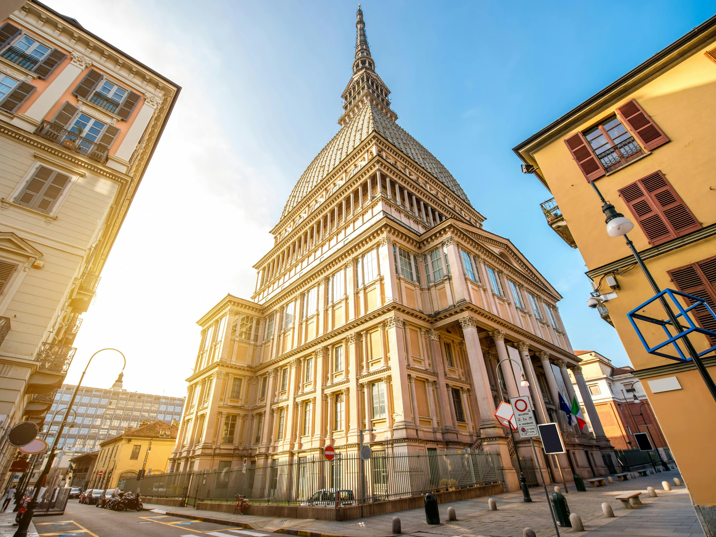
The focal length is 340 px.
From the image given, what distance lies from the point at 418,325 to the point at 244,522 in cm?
1544

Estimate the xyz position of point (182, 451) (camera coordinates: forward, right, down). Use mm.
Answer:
(34137, -18070, 18806)

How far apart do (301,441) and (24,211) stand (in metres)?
22.9

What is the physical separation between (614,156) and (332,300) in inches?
859

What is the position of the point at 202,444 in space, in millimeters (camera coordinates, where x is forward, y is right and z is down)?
(30857, -14477, 16308)

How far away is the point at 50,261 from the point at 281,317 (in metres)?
23.9

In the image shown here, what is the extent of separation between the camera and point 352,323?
2577cm

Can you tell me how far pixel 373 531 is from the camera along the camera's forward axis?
10.8 metres

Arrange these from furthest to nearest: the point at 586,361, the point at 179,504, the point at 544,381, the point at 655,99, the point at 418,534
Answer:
the point at 586,361, the point at 544,381, the point at 179,504, the point at 655,99, the point at 418,534

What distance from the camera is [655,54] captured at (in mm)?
13252

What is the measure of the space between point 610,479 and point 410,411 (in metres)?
15.3

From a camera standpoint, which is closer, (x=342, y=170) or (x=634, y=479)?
(x=634, y=479)

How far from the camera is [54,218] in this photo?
14525 millimetres

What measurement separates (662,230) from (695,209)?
1.00 meters

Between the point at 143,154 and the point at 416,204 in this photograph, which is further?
the point at 416,204

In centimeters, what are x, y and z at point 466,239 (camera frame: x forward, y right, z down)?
(2867, 912, -247)

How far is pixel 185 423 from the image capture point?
37.4 metres

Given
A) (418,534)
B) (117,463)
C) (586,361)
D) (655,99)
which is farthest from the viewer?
(586,361)

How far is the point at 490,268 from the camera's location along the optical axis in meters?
31.1

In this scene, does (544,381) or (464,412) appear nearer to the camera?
(464,412)

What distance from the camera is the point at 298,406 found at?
28.6 meters

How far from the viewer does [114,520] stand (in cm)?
1750

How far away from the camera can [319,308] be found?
30841mm
